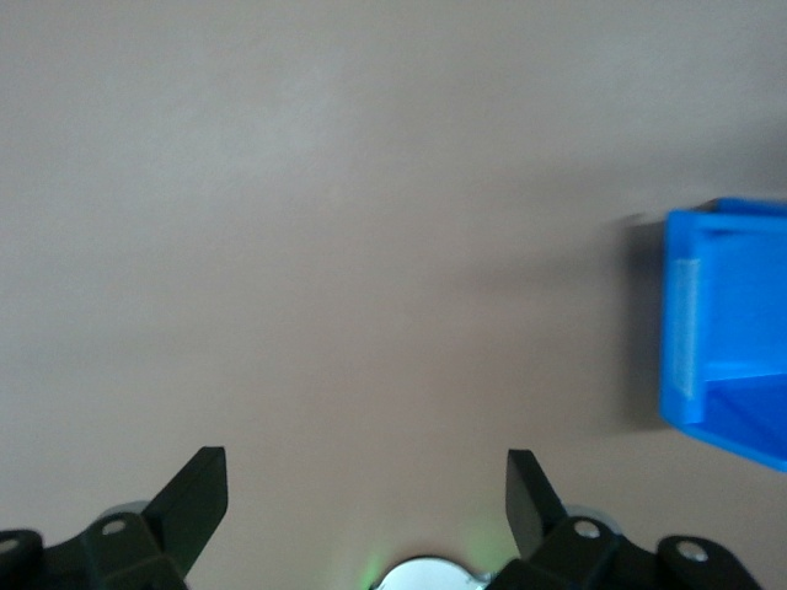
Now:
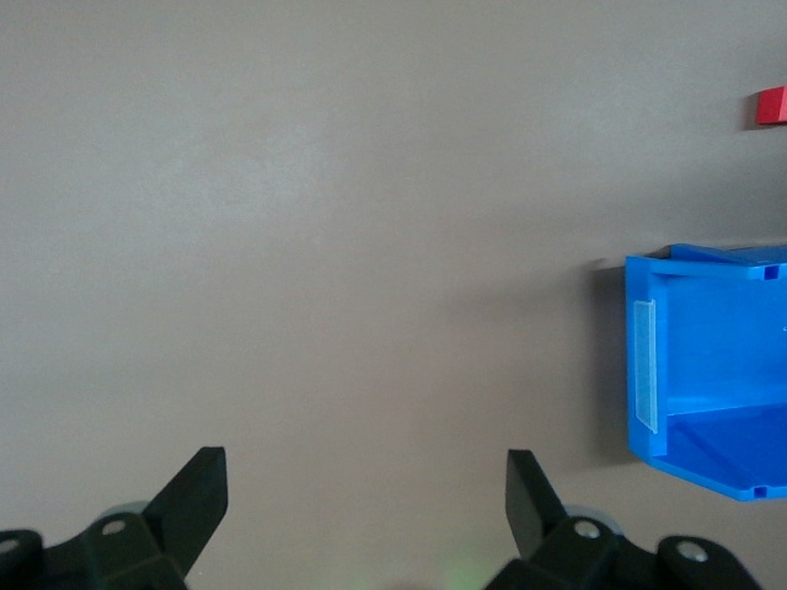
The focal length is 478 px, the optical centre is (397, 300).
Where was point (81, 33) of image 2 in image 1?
out of view
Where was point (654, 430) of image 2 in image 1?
[689, 396]
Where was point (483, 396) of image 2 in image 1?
[508, 358]
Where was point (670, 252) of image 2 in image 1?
[719, 205]
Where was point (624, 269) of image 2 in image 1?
[664, 225]
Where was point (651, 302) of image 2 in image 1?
[694, 261]
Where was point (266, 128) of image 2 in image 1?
[279, 70]
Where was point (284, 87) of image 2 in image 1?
[298, 24]
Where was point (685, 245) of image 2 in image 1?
[735, 198]
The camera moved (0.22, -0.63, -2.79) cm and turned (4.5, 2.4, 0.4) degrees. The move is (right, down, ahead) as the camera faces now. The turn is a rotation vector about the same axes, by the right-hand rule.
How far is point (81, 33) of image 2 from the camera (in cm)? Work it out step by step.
Match in image 1: out of view, so can't triangulate
Depth ≈ 52.0 cm
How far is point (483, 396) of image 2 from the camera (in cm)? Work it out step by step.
Match in image 1: (508, 358)
Lens distortion: small
Without the rotation = (508, 358) rotated by (-4.5, -2.4, -0.4) degrees = (489, 395)
Parallax in x = 489 − 483 = 6 px, too small to triangulate
Depth ≈ 60.9 cm
